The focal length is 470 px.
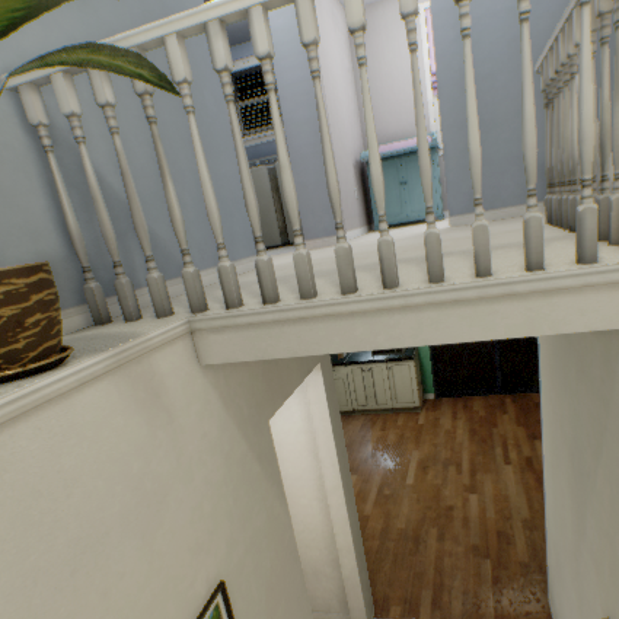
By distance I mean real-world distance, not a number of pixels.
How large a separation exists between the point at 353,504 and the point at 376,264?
184cm

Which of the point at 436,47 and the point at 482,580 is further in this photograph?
the point at 436,47

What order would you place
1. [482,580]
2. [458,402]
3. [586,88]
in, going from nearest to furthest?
[586,88] < [482,580] < [458,402]

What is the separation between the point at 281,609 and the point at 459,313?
1531 millimetres

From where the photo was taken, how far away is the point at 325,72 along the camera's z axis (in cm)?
474

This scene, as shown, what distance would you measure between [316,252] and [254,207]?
2.29m

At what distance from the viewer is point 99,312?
5.56 feet

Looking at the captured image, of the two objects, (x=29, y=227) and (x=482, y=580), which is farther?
(x=482, y=580)

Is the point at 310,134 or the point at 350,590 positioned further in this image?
the point at 310,134

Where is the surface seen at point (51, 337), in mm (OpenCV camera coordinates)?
(-588, 70, 1095)

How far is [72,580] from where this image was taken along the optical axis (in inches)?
39.2

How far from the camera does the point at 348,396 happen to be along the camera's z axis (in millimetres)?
6918

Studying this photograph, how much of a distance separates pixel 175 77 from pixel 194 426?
1.03 metres

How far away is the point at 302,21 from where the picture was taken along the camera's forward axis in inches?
50.8

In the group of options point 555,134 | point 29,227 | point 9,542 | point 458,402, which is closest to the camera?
point 9,542

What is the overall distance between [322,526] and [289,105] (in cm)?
337

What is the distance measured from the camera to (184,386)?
58.5 inches

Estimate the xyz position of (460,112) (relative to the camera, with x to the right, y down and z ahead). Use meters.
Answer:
(1.17, -1.48, 3.74)

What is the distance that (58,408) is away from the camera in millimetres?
1045

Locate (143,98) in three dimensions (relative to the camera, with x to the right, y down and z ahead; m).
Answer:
(-0.48, -0.61, 1.48)

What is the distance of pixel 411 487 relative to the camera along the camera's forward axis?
15.9 feet

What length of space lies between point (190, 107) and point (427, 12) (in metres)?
5.34

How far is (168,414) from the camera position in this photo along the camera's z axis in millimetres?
1392
